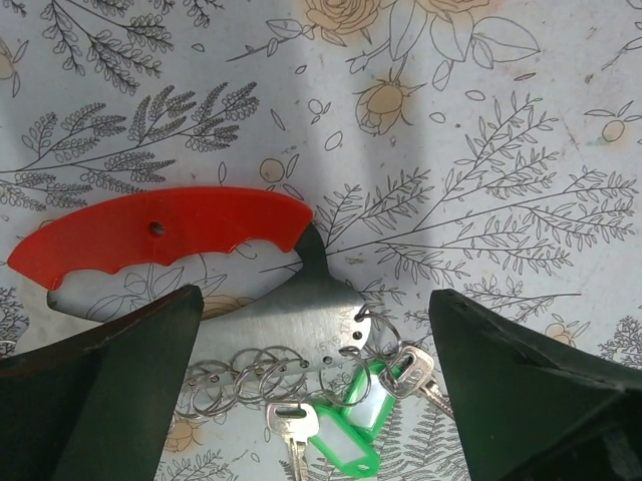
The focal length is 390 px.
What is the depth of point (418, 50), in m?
0.137
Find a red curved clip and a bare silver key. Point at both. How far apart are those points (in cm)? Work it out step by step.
Red curved clip: at (171, 224), depth ≈ 14.8 cm
Bare silver key: at (293, 421), depth ≈ 18.1 cm
Gap across the image ≈ 10.0 cm
Depth gap = 18.1 - 14.8 = 3.3 cm
Distance = √(gap across the image² + depth gap²) = √(10.0² + 3.3²) = 10.5 cm
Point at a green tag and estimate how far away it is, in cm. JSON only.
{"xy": [339, 443], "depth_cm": 18.4}
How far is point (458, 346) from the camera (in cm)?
12.2
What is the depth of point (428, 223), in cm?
15.6
